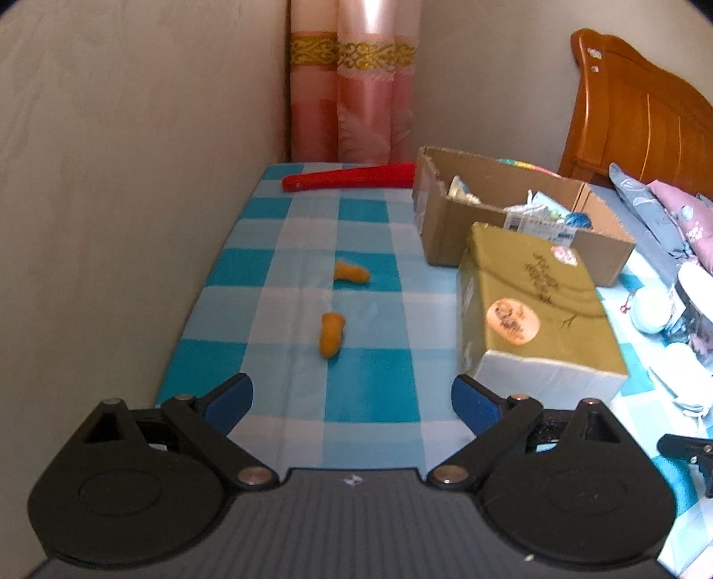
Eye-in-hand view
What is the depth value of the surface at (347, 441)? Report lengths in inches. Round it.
7 in
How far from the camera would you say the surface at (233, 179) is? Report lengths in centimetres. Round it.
32 cm
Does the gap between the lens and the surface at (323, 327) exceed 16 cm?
Yep
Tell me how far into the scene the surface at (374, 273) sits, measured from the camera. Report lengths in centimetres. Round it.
28 cm
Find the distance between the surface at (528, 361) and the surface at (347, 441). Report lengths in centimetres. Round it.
10 cm
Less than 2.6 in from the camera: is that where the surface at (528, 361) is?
Nope
